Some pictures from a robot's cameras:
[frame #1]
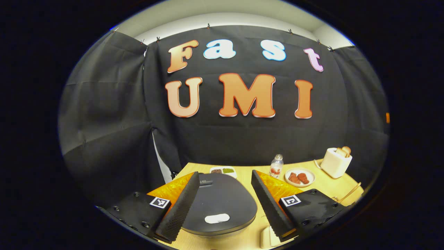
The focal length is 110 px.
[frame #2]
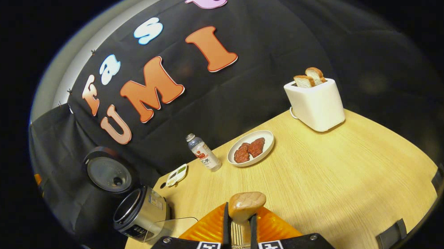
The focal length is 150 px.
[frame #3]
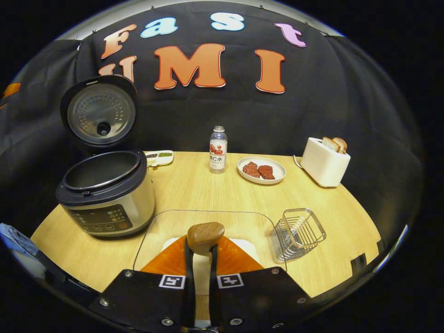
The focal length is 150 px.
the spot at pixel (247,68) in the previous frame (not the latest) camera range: 64 cm.
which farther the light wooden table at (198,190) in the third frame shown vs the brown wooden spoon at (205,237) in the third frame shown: The light wooden table.
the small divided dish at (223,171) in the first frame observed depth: 66 cm.
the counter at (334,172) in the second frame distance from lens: 22 cm.
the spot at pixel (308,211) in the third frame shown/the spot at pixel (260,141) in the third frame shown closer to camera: The spot at pixel (308,211) in the third frame shown.
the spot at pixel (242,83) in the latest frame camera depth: 61 cm.
